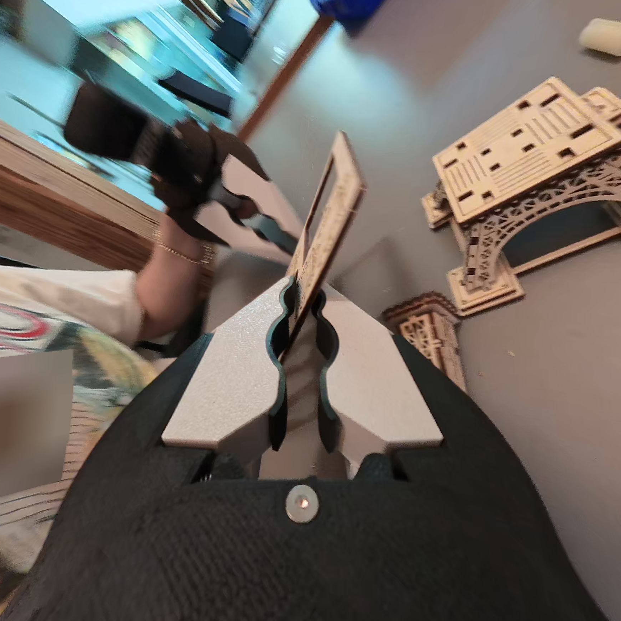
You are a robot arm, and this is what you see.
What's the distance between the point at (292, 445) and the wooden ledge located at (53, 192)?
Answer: approx. 0.880 meters
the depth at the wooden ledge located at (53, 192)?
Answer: approx. 0.679 meters
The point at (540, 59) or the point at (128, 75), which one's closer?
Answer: the point at (540, 59)
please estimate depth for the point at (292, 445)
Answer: approx. 0.180 meters
